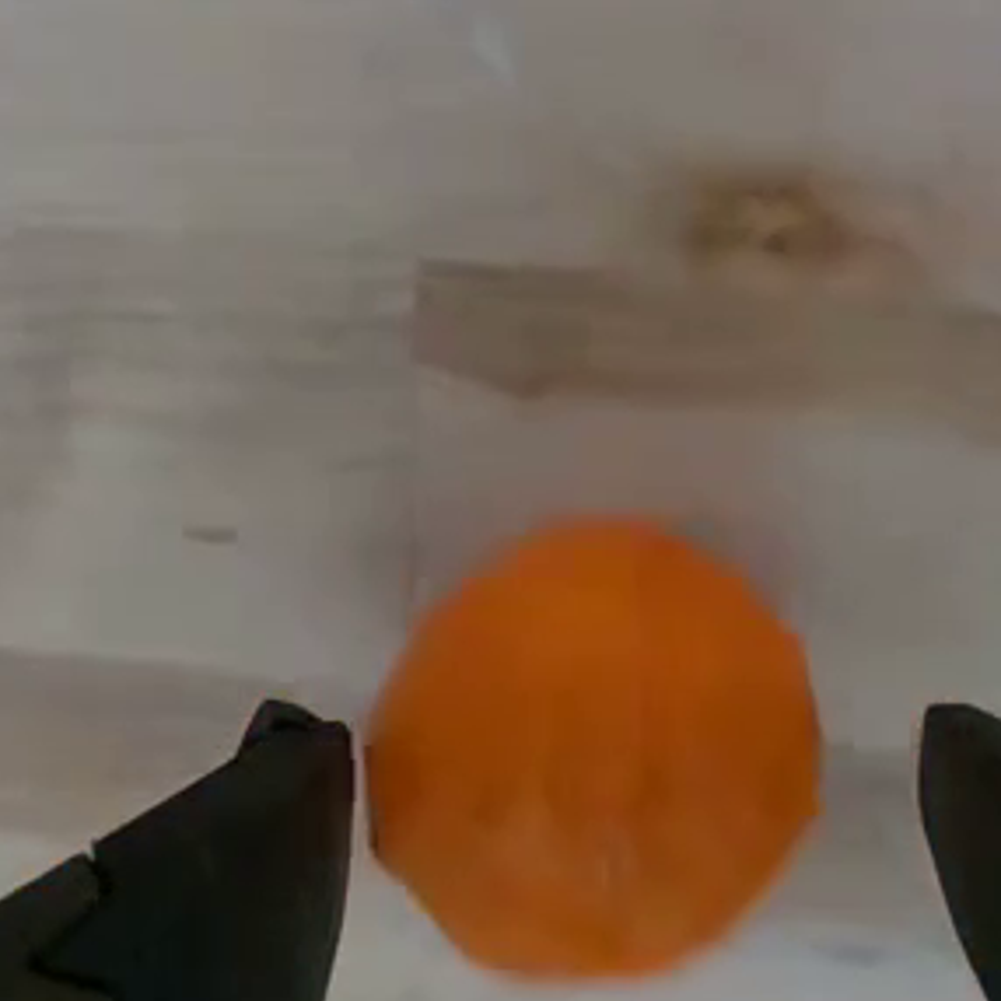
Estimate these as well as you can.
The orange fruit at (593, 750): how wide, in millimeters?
About 43 mm.
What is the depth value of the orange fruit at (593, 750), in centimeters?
I'd say 9.9 cm.
